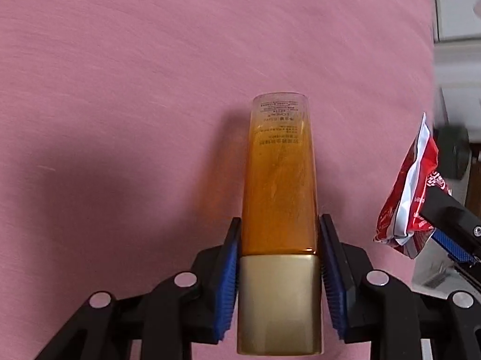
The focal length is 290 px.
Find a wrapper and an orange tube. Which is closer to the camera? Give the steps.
Wrapper: pixel (409, 197), depth ≈ 13.5 cm
Orange tube: pixel (280, 188), depth ≈ 11.4 cm
Compare the depths: 11.4 < 13.5
Answer: orange tube
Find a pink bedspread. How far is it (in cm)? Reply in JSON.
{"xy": [116, 5], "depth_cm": 12.6}
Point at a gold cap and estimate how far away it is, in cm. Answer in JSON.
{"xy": [278, 302], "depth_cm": 9.3}
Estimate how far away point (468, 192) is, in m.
2.279
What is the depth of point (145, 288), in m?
0.149
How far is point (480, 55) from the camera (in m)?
1.171
